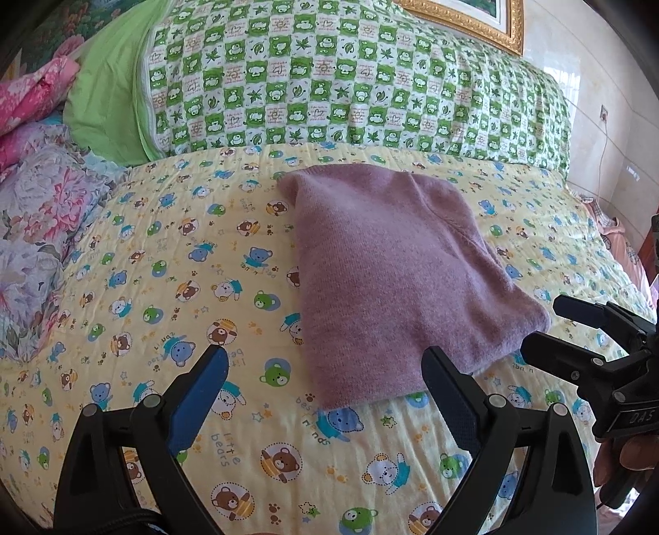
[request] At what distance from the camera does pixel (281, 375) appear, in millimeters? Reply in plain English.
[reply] Pixel (281, 375) appears at a camera distance of 205 millimeters.
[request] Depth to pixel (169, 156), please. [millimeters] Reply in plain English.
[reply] The range from the camera to pixel (169, 156) is 431 millimeters.
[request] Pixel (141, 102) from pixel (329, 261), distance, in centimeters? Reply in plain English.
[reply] The Euclidean distance from pixel (141, 102) to pixel (329, 261) measures 52.2 centimeters.
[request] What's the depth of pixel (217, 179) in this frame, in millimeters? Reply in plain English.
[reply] The depth of pixel (217, 179) is 372 millimeters.
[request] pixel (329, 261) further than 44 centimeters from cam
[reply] No.
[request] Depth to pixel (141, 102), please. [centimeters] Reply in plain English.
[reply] Relative to the camera, pixel (141, 102) sits at a depth of 32.1 centimeters.
